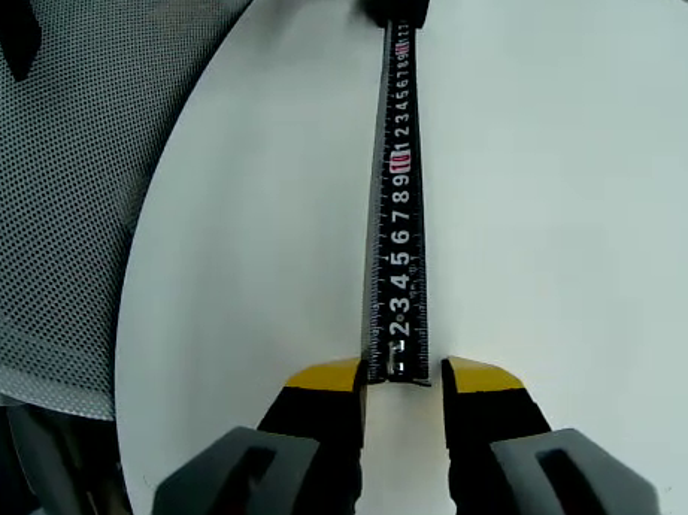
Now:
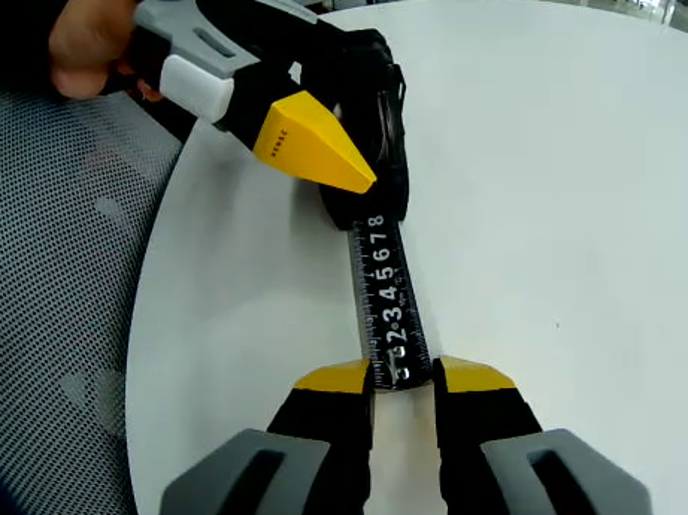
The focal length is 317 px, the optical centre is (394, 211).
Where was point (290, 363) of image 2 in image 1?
[327, 86]
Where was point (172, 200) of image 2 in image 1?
[251, 16]
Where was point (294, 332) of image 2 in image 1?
[335, 71]
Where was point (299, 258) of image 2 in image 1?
[347, 40]
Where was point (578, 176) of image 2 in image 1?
[552, 40]
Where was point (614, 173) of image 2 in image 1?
[583, 49]
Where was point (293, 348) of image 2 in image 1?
[331, 79]
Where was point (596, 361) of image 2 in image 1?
[540, 127]
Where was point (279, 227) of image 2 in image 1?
[336, 26]
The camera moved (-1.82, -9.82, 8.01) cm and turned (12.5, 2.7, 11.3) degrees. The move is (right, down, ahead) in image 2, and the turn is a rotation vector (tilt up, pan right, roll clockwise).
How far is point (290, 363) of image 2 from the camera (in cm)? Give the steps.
Match in image 1: (327, 86)
Lens distortion: too large to triangulate
Depth by eye ≈ 12.8 cm
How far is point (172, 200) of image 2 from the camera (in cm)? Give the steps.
Match in image 1: (251, 16)
Lens distortion: too large to triangulate
Depth by eye ≈ 19.9 cm
